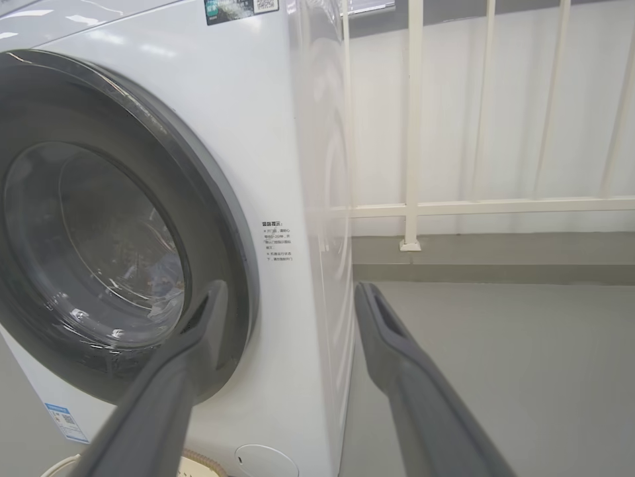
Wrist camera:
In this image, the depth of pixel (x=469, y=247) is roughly 1.28 m.
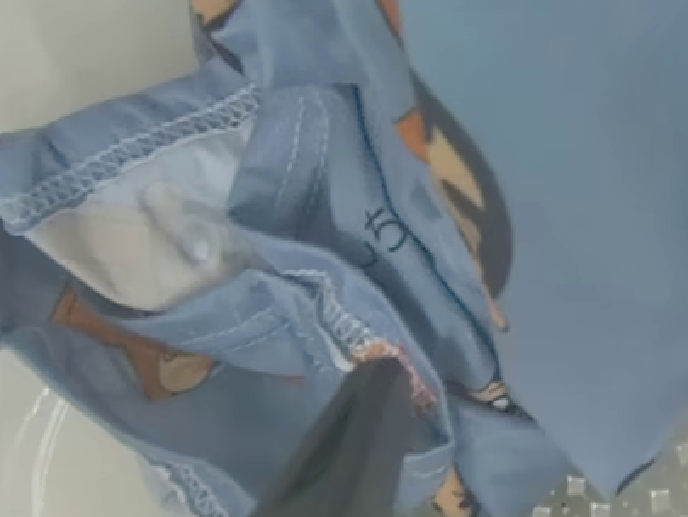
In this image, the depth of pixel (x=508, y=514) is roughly 0.22 m.
